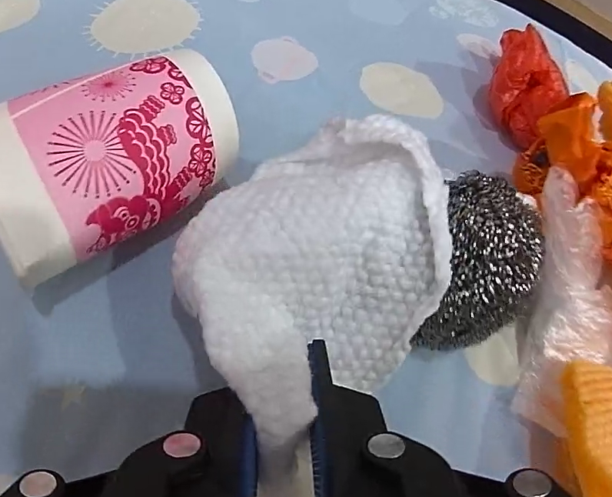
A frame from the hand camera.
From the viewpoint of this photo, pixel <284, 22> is 9.8in away.
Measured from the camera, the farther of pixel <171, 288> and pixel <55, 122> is pixel <171, 288>.
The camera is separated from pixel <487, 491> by 2.7in.
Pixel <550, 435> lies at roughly 6.1in from the camera.
